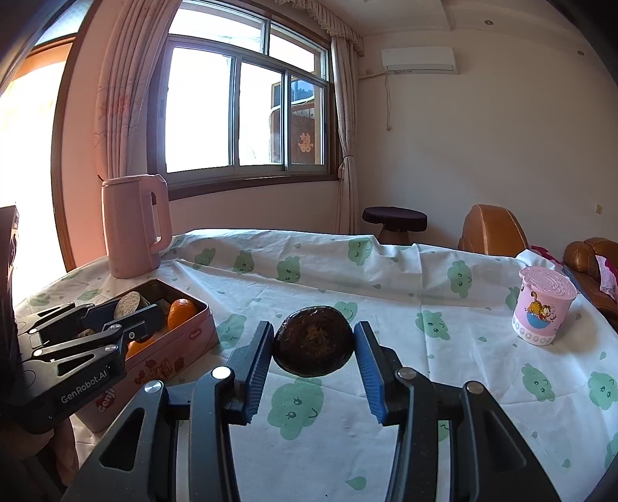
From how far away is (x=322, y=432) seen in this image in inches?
6.07

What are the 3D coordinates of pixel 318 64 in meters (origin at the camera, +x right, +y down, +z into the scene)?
(0.068, -2.156, 1.853)

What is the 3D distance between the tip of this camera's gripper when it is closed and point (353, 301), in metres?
0.223

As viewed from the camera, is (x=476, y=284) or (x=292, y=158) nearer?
(x=476, y=284)

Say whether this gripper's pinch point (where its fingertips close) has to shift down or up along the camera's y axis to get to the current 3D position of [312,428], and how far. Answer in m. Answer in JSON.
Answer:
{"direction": "down", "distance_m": 0.094}

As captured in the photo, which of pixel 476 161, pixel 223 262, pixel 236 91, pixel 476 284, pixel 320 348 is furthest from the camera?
pixel 476 161

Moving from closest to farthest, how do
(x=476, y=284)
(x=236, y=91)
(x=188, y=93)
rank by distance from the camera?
(x=476, y=284), (x=188, y=93), (x=236, y=91)

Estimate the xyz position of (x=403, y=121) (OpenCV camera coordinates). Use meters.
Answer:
(0.948, -1.496, 1.990)

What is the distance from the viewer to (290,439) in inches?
5.81

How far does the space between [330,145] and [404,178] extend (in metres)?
0.839

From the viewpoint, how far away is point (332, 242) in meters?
0.416

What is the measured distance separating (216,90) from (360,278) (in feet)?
5.197

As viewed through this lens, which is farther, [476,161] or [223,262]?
[476,161]

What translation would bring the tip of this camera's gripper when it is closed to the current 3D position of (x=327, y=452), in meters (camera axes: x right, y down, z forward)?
(0.011, 0.103, 0.007)

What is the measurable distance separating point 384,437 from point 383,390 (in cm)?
12.6

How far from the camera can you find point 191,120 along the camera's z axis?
1108 millimetres

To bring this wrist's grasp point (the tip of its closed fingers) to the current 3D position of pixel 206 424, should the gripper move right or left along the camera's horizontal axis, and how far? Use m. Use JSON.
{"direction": "left", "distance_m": 0.030}

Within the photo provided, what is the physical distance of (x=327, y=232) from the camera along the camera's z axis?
2372mm

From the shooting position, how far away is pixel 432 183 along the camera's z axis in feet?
6.726

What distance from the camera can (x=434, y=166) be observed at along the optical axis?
1980mm

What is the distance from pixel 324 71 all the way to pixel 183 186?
1.940 metres

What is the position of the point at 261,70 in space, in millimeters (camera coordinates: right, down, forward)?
(-395, -1536, 1356)

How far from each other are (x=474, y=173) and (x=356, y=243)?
2.182 metres

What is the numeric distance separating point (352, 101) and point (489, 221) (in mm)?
1797

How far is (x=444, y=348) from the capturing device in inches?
9.16

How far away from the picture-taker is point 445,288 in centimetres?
32.5
